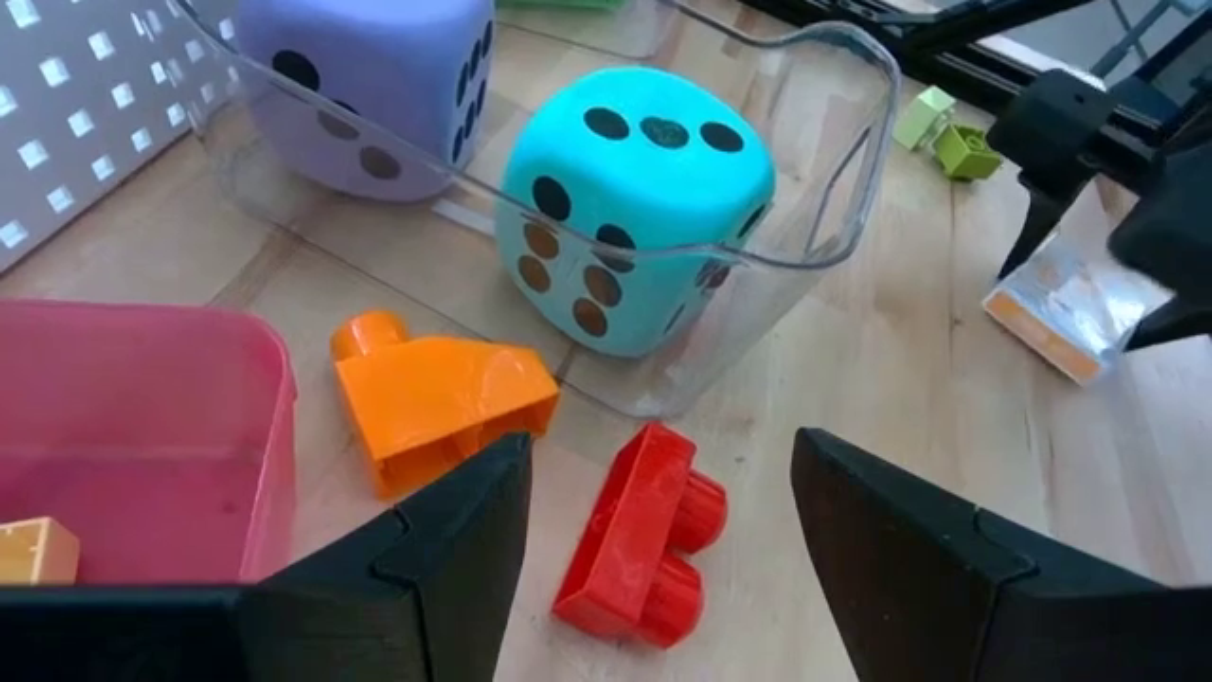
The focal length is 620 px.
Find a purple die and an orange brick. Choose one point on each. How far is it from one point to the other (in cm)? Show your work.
Purple die: pixel (370, 86), depth ≈ 22.2 cm
Orange brick: pixel (440, 400), depth ≈ 19.5 cm
Gap in the image plane ≈ 11.7 cm
Depth gap = 22.2 − 19.5 = 2.7 cm
Straight-line distance = √(gap in the image plane² + depth gap²) = √(11.7² + 2.7²) = 12.0 cm
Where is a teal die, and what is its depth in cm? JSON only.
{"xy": [635, 211], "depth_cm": 19.5}
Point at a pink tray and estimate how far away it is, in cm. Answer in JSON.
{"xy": [133, 427], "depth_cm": 18.0}
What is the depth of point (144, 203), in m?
0.242
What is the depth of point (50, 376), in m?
0.159
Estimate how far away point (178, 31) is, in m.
0.238
